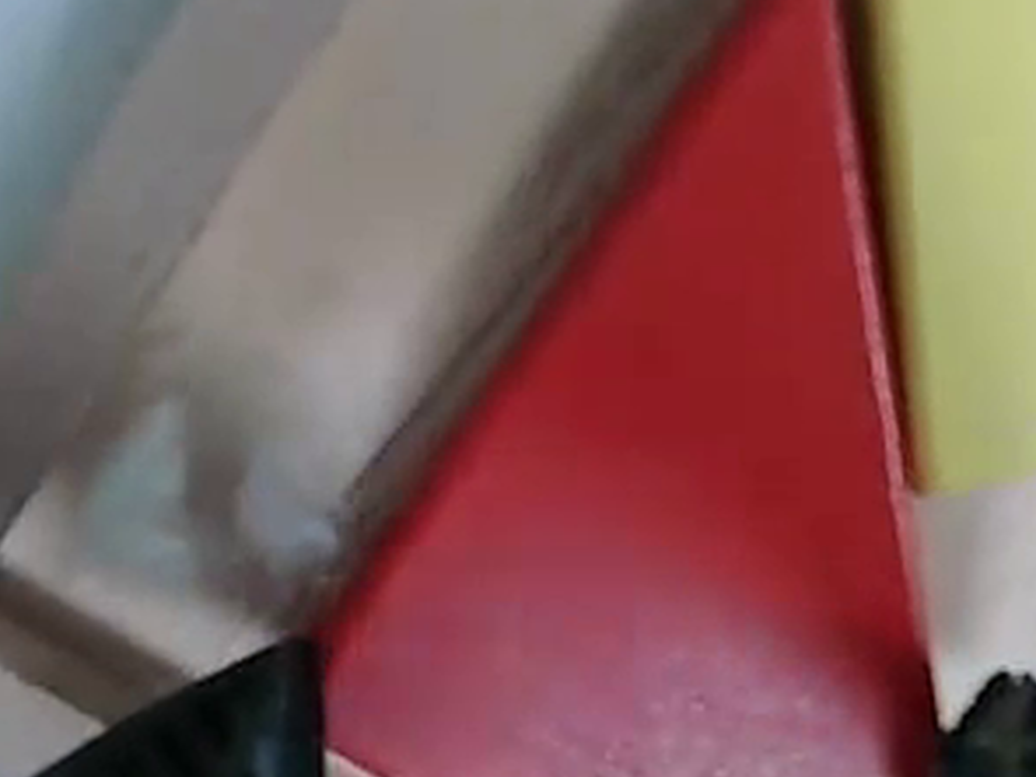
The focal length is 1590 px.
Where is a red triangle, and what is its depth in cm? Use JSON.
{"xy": [628, 645], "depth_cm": 12.9}
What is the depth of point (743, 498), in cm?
12.4
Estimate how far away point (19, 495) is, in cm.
12.7
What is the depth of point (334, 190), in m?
0.124
